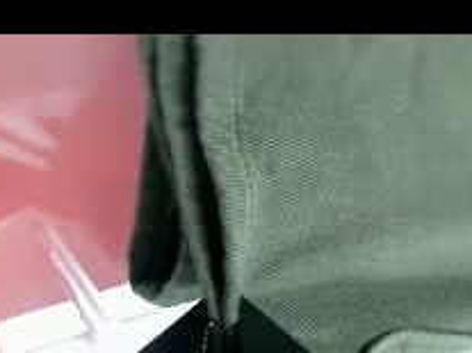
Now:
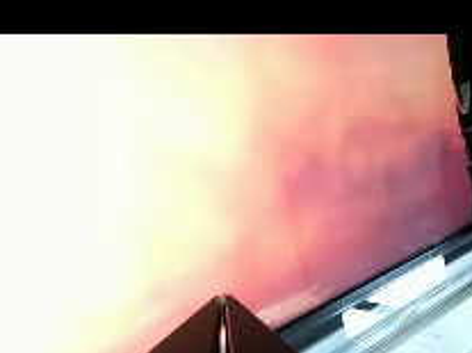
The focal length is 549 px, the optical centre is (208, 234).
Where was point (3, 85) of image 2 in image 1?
out of view
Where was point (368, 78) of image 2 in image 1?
out of view
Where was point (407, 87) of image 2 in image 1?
out of view
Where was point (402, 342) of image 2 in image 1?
out of view
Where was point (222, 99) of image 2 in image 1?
out of view
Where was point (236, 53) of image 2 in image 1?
out of view
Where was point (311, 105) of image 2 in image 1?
out of view
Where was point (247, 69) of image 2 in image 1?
out of view
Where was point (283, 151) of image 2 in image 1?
out of view
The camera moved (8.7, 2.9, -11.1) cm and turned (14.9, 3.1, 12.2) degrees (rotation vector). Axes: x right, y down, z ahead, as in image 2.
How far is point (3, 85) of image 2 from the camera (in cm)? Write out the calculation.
Same point in image 1: out of view, so can't triangulate
Depth ≈ 28.9 cm
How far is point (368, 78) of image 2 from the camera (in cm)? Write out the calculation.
Same point in image 1: out of view, so can't triangulate
Depth ≈ 46.0 cm
